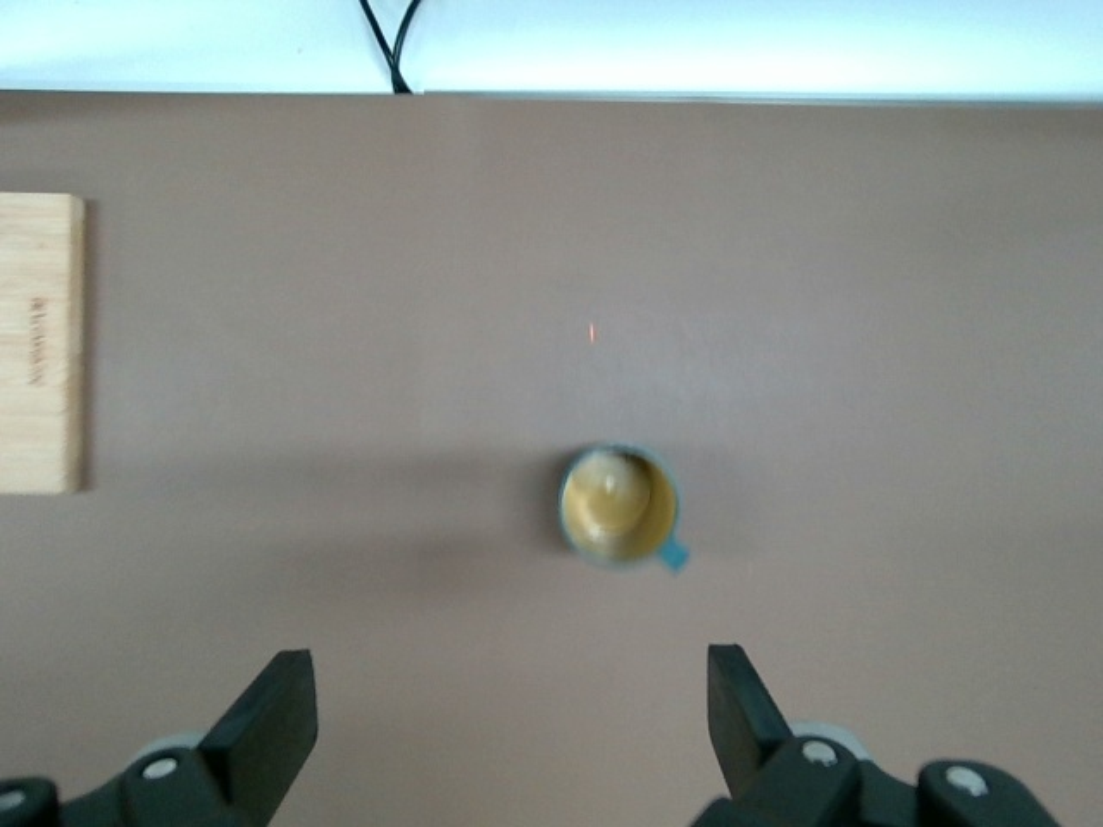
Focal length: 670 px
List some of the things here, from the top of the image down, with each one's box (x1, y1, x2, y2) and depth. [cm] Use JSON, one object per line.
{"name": "light wooden board", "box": [0, 193, 84, 493], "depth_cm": 52.2}
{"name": "blue mug", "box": [558, 443, 689, 572], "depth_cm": 53.4}

